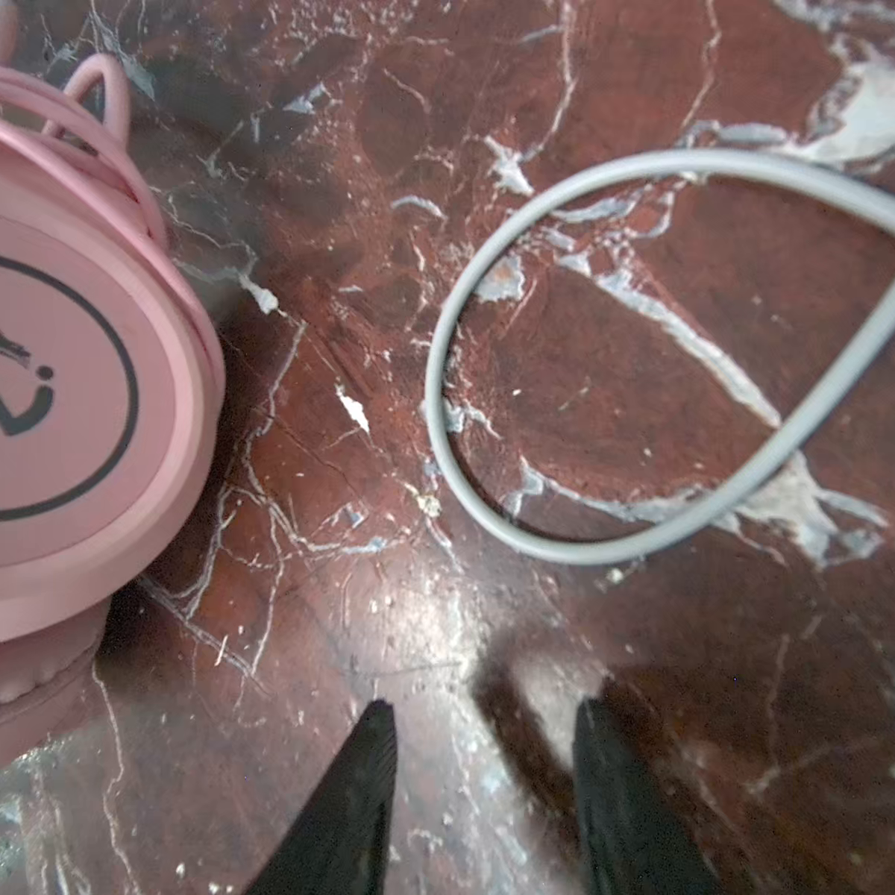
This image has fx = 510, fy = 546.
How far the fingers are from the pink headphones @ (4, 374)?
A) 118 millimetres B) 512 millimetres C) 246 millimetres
A

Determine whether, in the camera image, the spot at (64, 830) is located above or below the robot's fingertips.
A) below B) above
A

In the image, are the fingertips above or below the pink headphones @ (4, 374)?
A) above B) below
B

